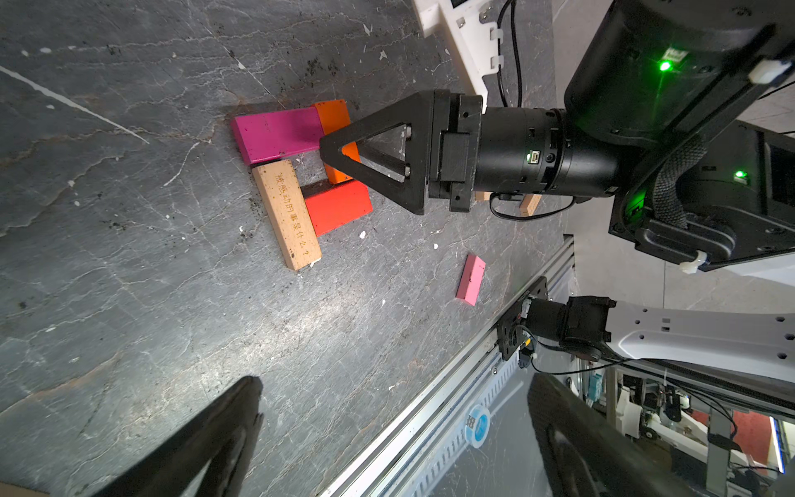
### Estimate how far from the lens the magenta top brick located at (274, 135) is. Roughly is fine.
20 centimeters.

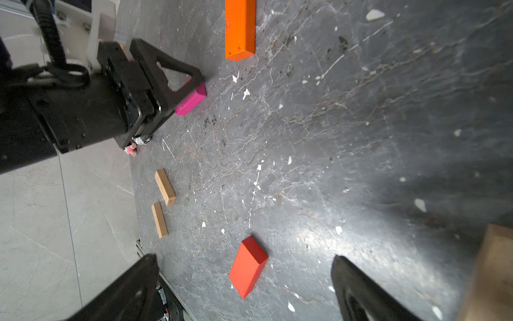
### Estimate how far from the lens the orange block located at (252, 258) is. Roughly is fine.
19 centimeters.

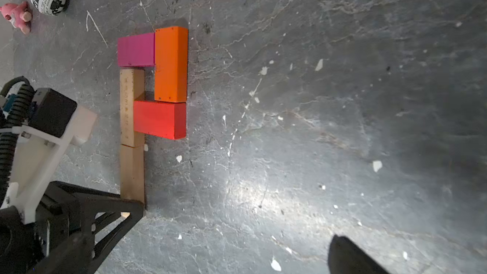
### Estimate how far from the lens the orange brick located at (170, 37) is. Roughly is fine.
21 centimeters.

